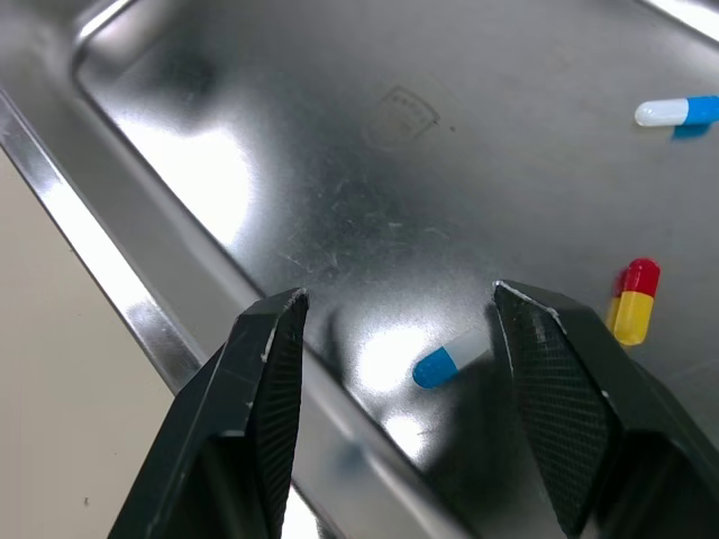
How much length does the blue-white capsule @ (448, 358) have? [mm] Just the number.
22

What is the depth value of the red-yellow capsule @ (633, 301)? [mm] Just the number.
107

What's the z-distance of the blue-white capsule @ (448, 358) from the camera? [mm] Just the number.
114

